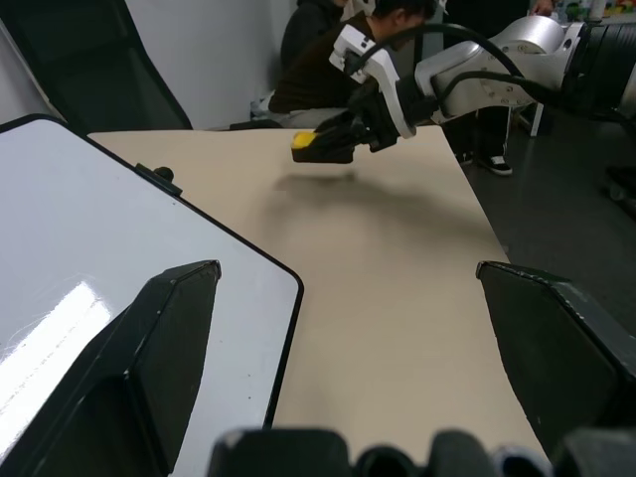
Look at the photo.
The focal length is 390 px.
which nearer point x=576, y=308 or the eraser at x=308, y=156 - point x=576, y=308
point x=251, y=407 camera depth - 7.7 in
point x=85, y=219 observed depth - 8.7 in
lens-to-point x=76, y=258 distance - 7.8 in
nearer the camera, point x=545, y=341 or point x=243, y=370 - point x=545, y=341
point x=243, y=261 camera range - 10.8 in
